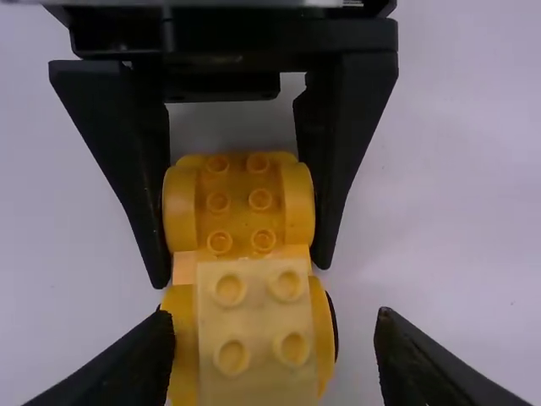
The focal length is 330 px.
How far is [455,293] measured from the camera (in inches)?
5.71

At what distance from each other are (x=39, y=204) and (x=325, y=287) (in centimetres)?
13.1

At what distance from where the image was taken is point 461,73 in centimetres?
19.7

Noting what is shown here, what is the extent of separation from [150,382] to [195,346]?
0.016 m

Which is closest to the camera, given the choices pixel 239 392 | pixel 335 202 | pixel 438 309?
pixel 239 392

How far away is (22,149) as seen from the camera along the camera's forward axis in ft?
0.508

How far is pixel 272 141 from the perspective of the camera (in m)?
0.168

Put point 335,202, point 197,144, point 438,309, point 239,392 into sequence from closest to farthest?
point 239,392, point 335,202, point 438,309, point 197,144

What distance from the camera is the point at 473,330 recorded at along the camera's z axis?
139 mm

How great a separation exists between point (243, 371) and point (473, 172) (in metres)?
0.151

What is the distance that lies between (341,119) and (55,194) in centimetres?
12.9

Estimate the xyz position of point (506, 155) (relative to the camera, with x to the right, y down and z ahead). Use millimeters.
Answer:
(126, -28, 176)

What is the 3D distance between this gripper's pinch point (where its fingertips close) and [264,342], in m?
0.005

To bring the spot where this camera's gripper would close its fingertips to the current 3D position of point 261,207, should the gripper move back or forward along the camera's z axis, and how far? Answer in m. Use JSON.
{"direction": "forward", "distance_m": 0.028}

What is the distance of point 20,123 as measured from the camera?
160 millimetres

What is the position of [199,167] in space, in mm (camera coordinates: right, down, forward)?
(-27, -15, 126)

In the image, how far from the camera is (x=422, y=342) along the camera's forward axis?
0.070m

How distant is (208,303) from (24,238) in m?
0.100

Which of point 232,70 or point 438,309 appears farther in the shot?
point 438,309

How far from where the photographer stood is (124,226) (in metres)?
0.145

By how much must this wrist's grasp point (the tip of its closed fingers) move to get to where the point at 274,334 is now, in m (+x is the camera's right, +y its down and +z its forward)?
(0.000, 0.002, 0.002)

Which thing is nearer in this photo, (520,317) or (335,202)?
(335,202)

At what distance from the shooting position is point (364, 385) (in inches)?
5.04

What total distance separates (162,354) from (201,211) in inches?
2.04

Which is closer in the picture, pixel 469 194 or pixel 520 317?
pixel 520 317

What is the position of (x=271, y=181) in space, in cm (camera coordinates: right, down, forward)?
(0.0, -1.0, 12.7)

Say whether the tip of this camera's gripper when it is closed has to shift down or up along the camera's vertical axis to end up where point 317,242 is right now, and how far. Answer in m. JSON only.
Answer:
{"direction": "up", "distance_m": 0.021}
